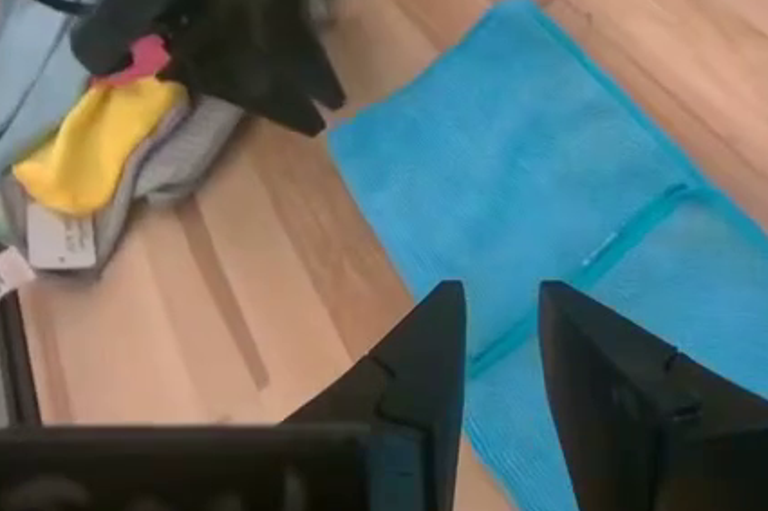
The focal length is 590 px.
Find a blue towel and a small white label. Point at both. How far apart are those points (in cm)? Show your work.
Blue towel: at (521, 181), depth ~ 30.2 cm
Small white label: at (58, 233), depth ~ 36.7 cm
Gap in the image plane ~ 28.5 cm
Depth gap = 36.7 - 30.2 = 6.5 cm
Total distance = sqrt(gap in the image plane**2 + depth gap**2) = sqrt(28.5**2 + 6.5**2) = 29.2 cm
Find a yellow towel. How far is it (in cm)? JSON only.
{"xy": [67, 176], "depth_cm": 37.4}
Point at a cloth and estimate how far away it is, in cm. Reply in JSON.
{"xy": [31, 76], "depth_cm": 39.9}
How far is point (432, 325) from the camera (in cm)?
8.3
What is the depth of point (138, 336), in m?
0.343
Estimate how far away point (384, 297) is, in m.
0.302
